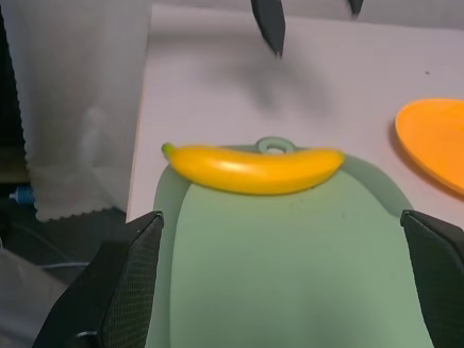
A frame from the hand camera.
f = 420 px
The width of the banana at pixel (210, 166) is 3.4 centimeters.
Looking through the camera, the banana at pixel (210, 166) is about 33.2 centimeters away.
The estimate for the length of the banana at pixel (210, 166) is 13.3 centimeters.
